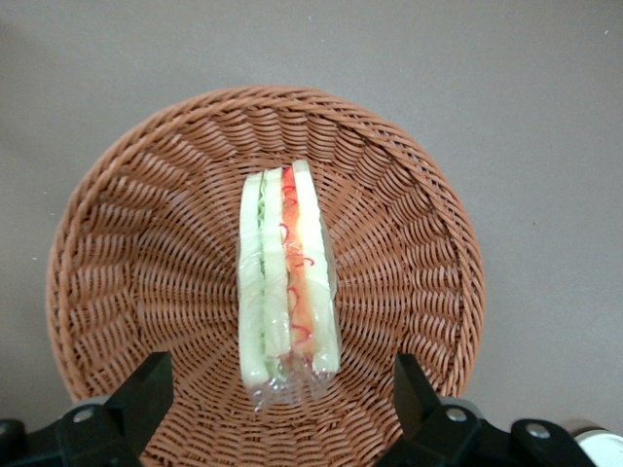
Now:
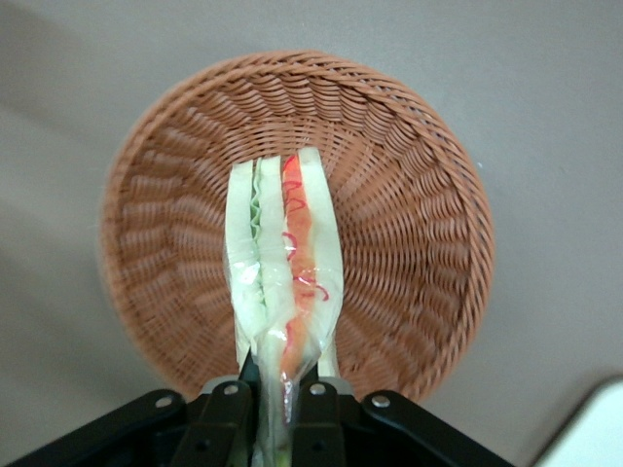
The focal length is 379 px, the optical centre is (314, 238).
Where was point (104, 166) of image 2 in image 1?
[58, 191]
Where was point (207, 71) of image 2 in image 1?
[201, 98]
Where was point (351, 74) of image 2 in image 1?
[352, 116]
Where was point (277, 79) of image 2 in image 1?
[274, 114]
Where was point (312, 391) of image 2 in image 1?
on the gripper
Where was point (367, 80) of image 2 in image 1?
[367, 123]
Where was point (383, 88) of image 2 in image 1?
[381, 132]
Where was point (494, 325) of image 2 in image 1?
[473, 376]
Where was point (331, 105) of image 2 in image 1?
[325, 145]
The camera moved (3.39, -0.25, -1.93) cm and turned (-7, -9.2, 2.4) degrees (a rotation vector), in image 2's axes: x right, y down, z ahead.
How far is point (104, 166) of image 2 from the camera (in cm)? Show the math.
Same point in image 1: (58, 191)
Lens distortion: small
With the camera's turn undone = (58, 191) rotated by (7, 9.2, -2.4) degrees = (132, 158)
Parallax in x = 132 − 104 = 28 px
Pixels from centre = 132 − 314 = -182 px
Depth = (focal length × move right − pixels from centre × move ahead) ÷ parallax = (379 × 3.39 − (-182) × (-1.93)) ÷ 28 = (1284.81 − 351.26) ÷ 28 = 933.55 ÷ 28 = 33.3 cm
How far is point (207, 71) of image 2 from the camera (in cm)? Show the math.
Same point in image 1: (201, 98)
Lens distortion: small
With the camera's turn undone = (201, 98) rotated by (7, 9.2, -2.4) degrees = (254, 53)
Parallax in x = 254 − 207 = 47 px
Pixels from centre = 254 − 314 = -60 px
Depth = (focal length × move right − pixels from centre × move ahead) ÷ parallax = (379 × 3.39 − (-60) × (-1.93)) ÷ 47 = (1284.81 − 115.8) ÷ 47 = 1169.01 ÷ 47 = 24.9 cm
